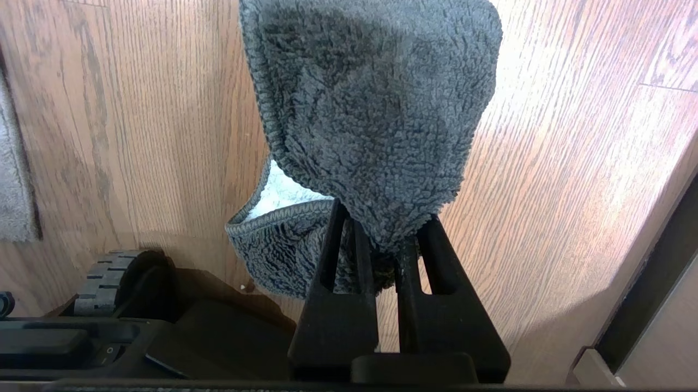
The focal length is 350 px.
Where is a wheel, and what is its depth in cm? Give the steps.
Position in the image: (105, 292)
Endpoints: (98, 260), (129, 296)
Apparent size = √((129 - 98)² + (296 - 260)²) = 48 px
Physical size ≈ 6.3 cm
Depth = focal length · physical size / apparent size = 350 · 6.3 / 48 = 45.9 cm
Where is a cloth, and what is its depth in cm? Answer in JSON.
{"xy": [18, 208], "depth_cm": 50.1}
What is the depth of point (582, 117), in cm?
43.5
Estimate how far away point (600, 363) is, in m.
0.547
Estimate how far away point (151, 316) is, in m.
0.474
